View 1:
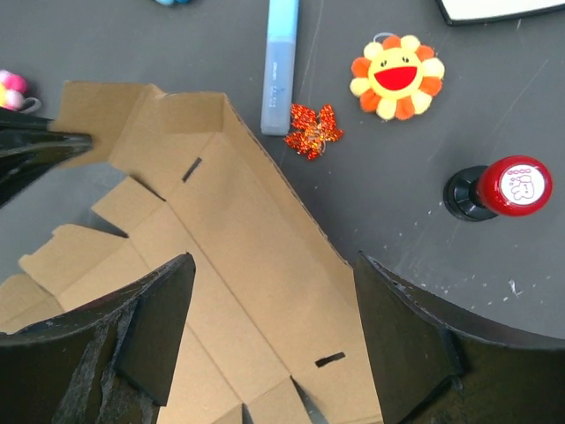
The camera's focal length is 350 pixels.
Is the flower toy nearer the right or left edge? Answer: right
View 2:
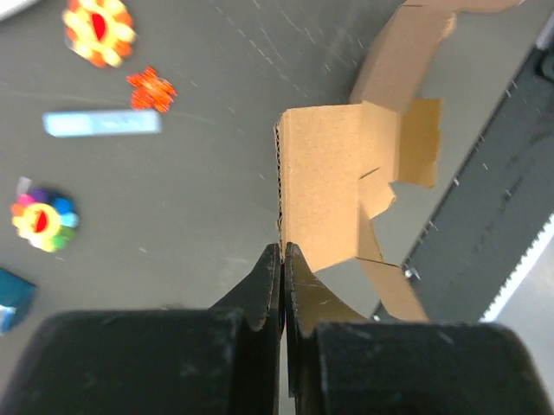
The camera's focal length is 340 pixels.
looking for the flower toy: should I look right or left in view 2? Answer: left
